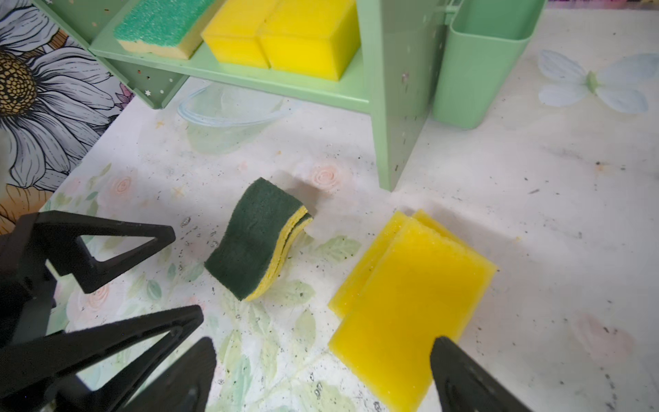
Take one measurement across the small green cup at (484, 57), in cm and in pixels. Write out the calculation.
Actual size ≈ 5.8 cm
Edge pixels: (447, 38), (510, 70)
Size in pixels = √((510 − 447)² + (70 − 38)²) = 71 px
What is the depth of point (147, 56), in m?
0.291
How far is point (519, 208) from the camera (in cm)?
22.9
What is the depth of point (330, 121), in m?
0.338
